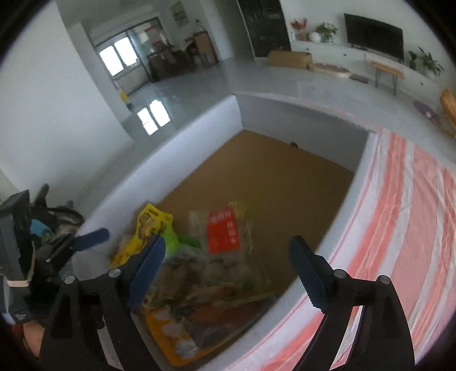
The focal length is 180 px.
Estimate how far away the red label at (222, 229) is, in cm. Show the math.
Physical size ≈ 2.8 cm
Edges: (207, 233), (236, 227)
Size in the image = √((236 - 207)² + (233 - 227)²) = 30 px
Depth = focal length · physical size / size in the image = 180 · 2.8 / 30 = 16.8 cm
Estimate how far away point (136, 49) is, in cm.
309.0
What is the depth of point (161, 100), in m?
2.48
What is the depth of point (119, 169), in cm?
156.1
